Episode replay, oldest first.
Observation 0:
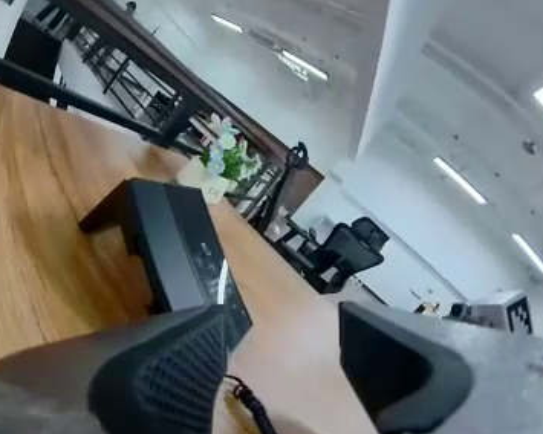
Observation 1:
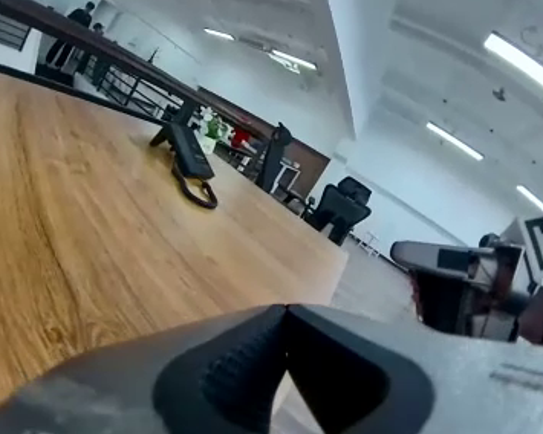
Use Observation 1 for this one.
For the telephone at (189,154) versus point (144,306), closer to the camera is point (144,306).
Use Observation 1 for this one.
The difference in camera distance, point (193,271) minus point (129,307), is 11 cm.
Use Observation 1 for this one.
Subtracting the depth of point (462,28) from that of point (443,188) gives 251 cm.
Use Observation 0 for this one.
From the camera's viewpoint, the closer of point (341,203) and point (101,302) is point (101,302).
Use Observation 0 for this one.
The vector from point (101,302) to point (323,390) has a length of 30 cm.
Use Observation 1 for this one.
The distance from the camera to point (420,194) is 447 cm.
